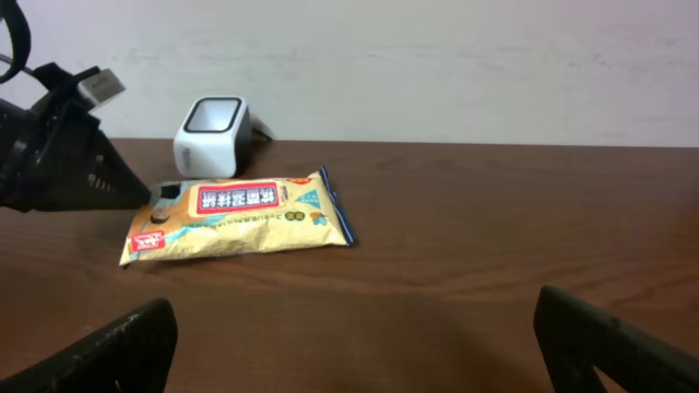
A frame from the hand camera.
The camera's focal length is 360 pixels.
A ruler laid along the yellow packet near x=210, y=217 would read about 21.4 cm.
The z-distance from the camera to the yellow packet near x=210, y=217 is 35.4 cm.
